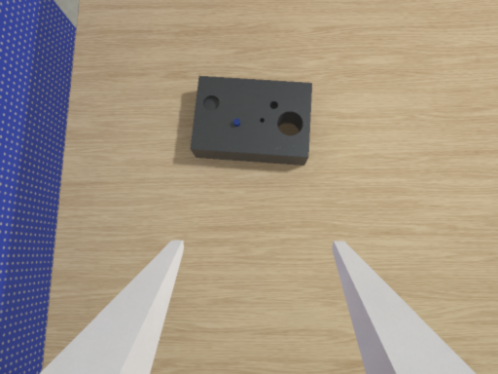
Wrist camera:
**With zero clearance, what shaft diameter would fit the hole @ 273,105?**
1 centimeter

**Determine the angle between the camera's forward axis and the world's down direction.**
11°

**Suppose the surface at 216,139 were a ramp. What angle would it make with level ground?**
0°

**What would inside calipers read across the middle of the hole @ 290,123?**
3 centimeters

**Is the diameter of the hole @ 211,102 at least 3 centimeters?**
no

